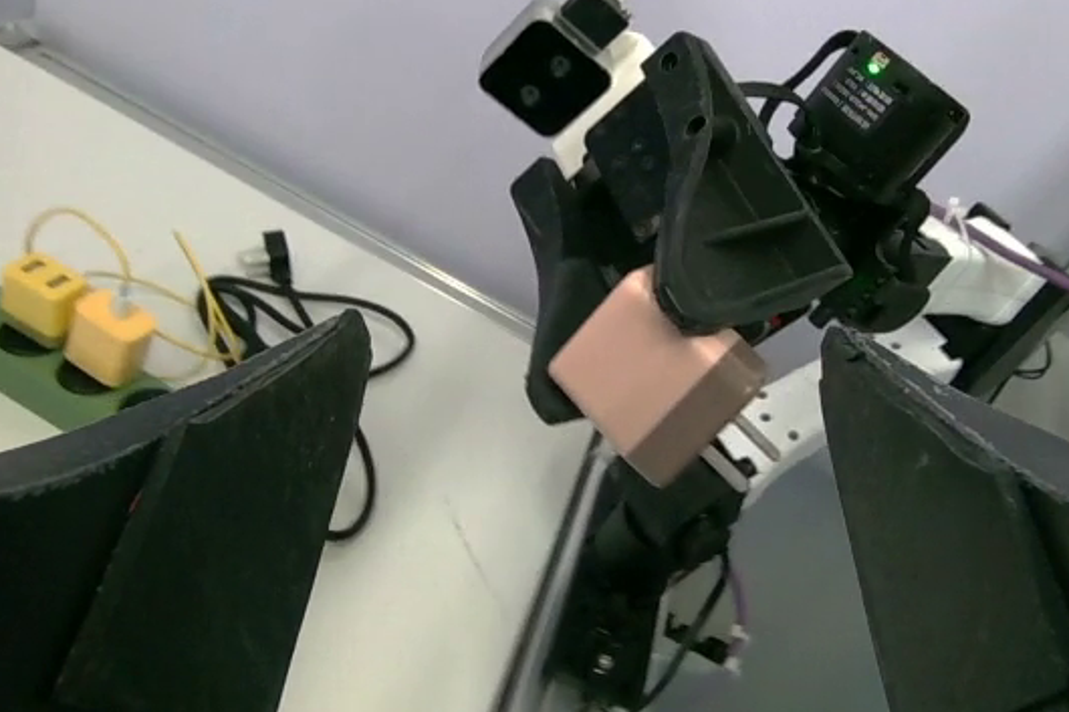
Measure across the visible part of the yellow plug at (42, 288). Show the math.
Real size: about 4.6 cm
Edge pixels: (21, 329), (56, 261)
Size in pixels = sqrt((56 - 21)^2 + (329 - 261)^2) = 76 px
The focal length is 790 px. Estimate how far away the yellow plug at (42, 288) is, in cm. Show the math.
Depth = focal length * real size / size in pixels = 790 * 4.6 / 76 = 47.8 cm
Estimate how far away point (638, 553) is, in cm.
53.6
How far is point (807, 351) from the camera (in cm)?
82.2
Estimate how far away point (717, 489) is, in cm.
49.6
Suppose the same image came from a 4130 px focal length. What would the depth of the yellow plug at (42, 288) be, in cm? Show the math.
Depth = focal length * real size / size in pixels = 4130 * 4.6 / 76 = 250.0 cm
